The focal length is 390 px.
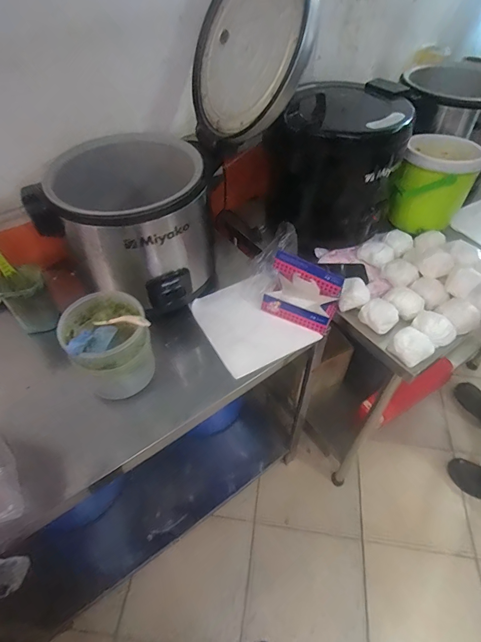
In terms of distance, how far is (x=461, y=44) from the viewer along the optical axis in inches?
66.52

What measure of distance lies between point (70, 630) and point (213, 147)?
141.4cm

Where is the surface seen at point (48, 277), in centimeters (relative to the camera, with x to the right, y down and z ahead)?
(-53.3, -12.0, 107.5)

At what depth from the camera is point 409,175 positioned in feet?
3.582

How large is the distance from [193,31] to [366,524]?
5.497 ft

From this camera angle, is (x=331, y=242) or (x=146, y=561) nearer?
(x=331, y=242)

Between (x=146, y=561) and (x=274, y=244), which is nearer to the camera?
(x=274, y=244)

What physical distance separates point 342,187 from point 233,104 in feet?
1.167

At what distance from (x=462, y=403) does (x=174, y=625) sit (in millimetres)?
1446

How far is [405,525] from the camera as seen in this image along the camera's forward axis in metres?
1.436

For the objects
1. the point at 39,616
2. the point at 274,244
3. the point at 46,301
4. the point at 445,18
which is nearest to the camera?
the point at 46,301

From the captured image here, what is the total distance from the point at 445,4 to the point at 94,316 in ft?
5.477

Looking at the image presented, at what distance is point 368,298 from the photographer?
3.220ft

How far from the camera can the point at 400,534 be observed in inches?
56.14

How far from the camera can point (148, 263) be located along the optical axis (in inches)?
33.87

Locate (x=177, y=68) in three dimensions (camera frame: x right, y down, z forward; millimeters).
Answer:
(-162, -653, 1001)

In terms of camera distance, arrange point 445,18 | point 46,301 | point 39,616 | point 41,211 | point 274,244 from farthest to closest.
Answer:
point 445,18 > point 39,616 > point 274,244 > point 46,301 > point 41,211

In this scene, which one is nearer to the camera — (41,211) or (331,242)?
(41,211)

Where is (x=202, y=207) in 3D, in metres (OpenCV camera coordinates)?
(-0.090, -0.267, 0.910)

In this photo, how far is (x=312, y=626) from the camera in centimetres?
122.9

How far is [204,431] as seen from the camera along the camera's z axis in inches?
57.39

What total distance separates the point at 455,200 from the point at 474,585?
1.236 meters

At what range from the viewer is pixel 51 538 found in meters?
1.233
